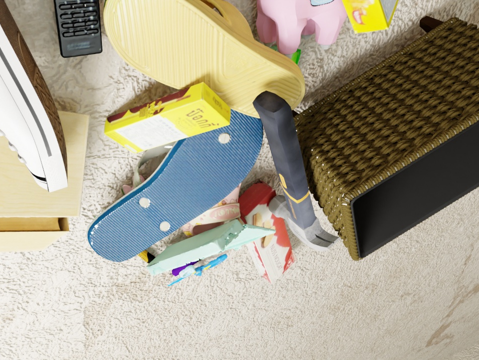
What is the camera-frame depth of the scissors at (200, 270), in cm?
85.2
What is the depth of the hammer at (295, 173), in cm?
62.2
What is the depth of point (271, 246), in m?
0.841
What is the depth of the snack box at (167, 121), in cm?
55.4
